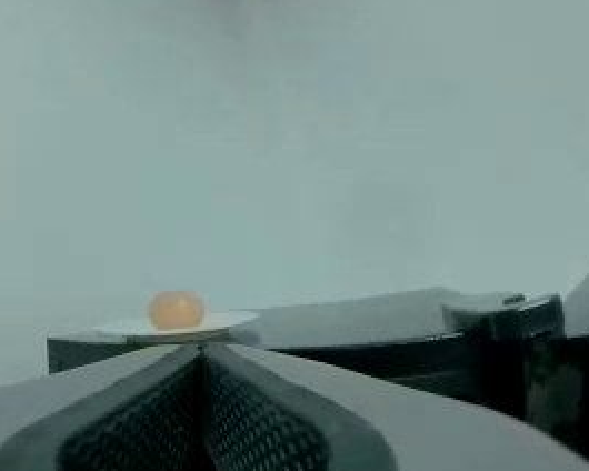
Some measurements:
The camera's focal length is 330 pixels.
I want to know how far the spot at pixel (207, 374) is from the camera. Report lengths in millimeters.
105 millimeters

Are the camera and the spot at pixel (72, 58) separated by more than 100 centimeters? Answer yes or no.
no

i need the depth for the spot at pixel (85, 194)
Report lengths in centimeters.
66.2 centimeters

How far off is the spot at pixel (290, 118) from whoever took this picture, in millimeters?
1048 millimeters

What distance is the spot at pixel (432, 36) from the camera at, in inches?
30.8 inches

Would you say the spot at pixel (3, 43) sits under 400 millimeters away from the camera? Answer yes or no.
no

